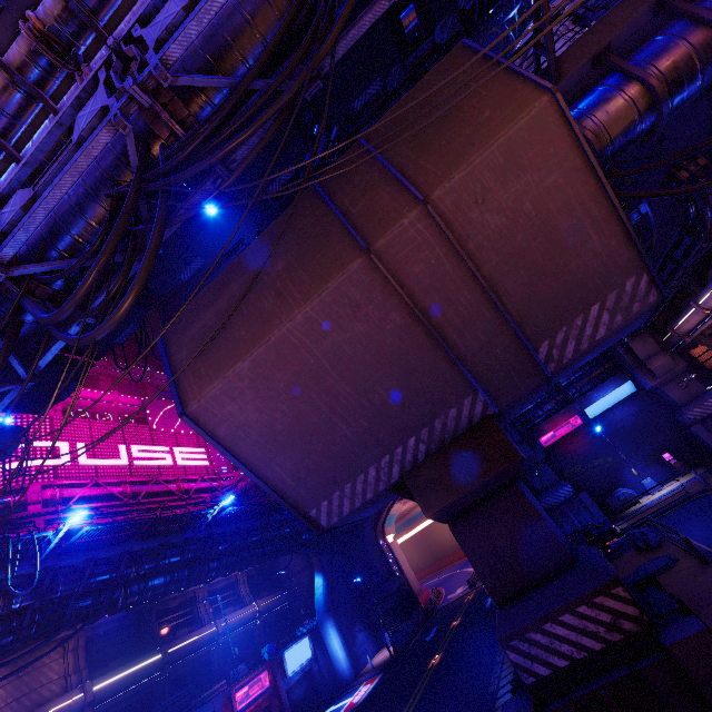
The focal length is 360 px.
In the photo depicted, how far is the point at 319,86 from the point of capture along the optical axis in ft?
23.5

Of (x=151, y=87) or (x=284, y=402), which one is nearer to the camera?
(x=151, y=87)

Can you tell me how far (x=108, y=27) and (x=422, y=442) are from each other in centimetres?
1251

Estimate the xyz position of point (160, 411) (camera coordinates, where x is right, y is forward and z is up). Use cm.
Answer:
(-2151, 3922, -607)

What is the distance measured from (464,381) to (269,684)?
29094 millimetres

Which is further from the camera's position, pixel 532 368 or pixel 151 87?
pixel 532 368

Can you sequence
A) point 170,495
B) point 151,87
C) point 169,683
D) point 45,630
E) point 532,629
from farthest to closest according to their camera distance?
1. point 170,495
2. point 169,683
3. point 45,630
4. point 532,629
5. point 151,87

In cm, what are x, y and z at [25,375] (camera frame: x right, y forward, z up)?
(-842, 905, -50)

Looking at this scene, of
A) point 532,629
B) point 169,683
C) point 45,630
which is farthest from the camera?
point 169,683

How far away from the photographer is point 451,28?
49.0 ft

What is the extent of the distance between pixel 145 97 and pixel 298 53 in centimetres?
276

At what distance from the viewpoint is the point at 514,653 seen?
23.7ft

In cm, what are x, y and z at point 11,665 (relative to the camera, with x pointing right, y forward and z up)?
(-2048, 2117, -1843)

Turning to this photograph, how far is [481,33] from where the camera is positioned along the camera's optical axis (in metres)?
30.1

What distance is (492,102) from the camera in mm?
6891

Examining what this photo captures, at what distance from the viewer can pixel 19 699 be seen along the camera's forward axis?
67.1 ft

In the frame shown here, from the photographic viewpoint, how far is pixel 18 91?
26.0 ft

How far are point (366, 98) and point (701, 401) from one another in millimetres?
32129

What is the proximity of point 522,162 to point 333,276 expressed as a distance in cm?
422

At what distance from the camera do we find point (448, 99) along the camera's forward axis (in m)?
7.39

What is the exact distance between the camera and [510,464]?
8.14 metres

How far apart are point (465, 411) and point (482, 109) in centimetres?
635

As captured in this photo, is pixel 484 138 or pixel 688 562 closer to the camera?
pixel 484 138
